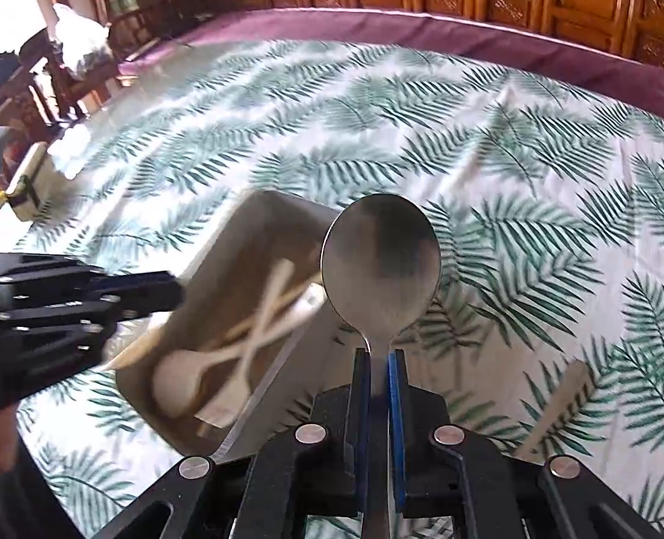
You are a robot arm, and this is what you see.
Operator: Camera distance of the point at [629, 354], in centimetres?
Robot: Roughly 22 centimetres.
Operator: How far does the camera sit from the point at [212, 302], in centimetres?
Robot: Roughly 32 centimetres.
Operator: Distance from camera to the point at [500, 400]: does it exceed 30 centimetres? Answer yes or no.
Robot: No.
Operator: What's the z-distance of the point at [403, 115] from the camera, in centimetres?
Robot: Roughly 44 centimetres.
